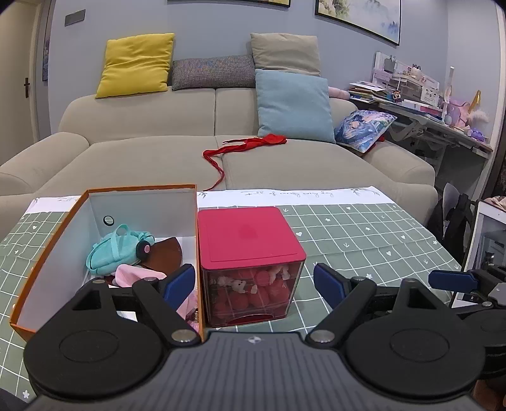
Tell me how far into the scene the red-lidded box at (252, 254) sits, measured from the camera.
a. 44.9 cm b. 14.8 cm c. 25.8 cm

c.

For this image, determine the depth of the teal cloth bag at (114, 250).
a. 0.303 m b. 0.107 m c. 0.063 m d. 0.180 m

a.

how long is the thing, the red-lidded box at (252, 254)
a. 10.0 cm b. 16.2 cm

b.

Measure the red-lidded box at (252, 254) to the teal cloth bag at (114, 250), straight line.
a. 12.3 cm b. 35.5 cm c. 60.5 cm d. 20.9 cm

d.

